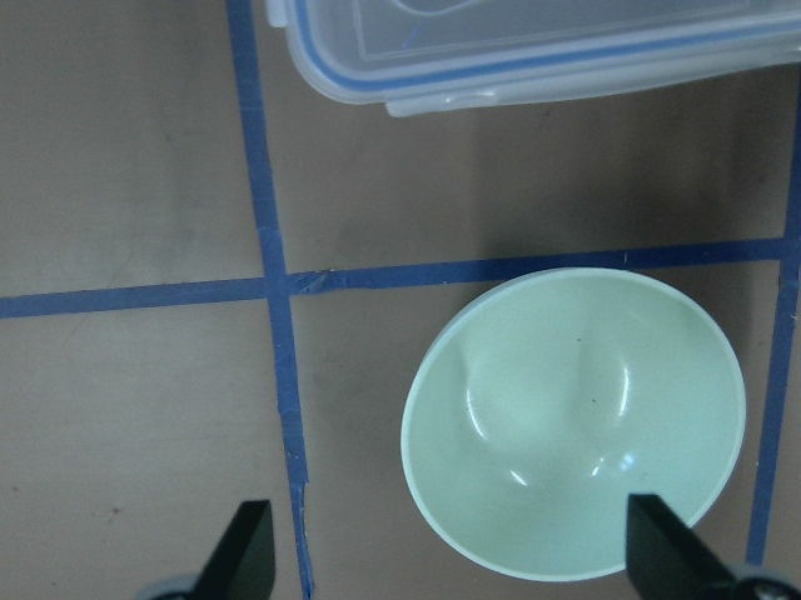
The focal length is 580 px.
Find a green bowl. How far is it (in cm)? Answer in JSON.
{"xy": [580, 388], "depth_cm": 27.8}
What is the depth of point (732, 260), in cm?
26.8
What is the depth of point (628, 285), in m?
0.219
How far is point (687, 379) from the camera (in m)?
0.244
